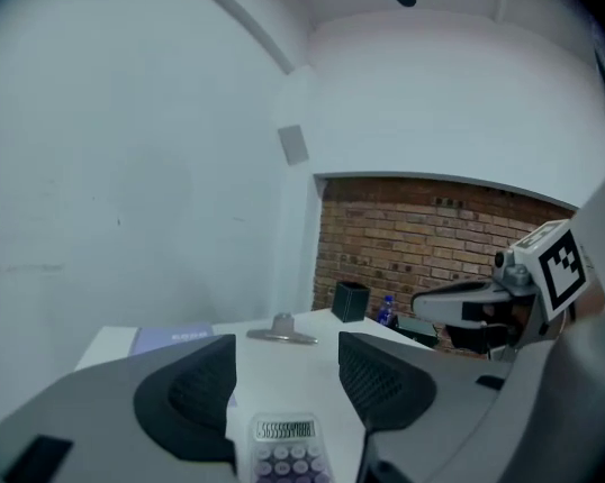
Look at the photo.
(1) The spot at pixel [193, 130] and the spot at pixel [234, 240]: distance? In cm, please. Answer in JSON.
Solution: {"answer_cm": 51.3}
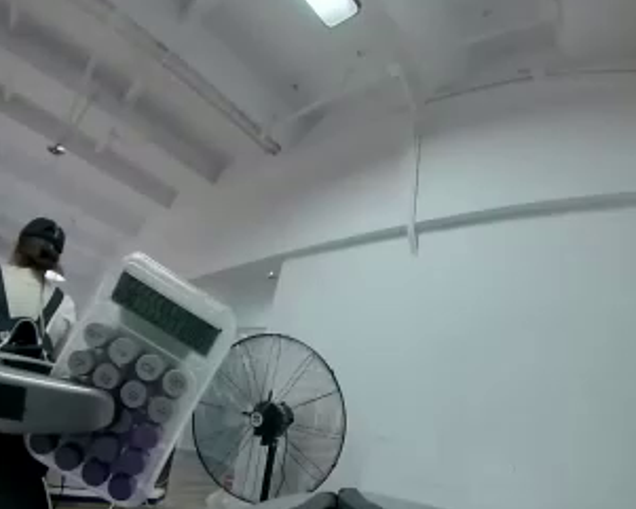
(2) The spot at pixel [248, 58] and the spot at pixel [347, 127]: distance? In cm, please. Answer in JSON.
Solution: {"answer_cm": 110.7}
